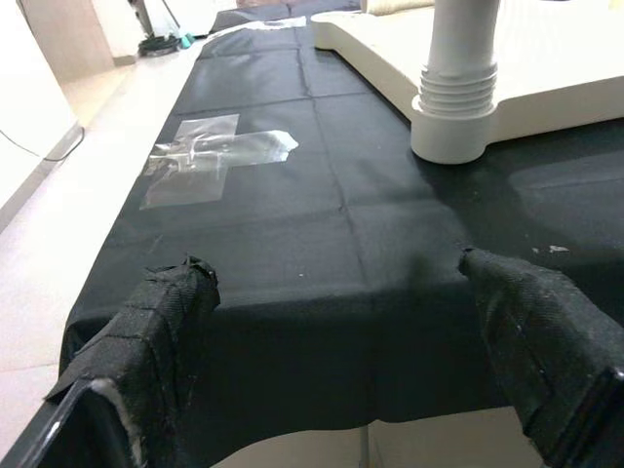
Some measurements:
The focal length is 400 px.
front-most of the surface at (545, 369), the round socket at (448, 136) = surface at (545, 369)
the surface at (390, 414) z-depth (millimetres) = 238
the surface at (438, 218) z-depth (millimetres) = 245
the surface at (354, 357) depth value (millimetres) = 217
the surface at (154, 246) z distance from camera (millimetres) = 260
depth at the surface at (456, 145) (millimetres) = 276
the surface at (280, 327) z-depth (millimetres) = 211
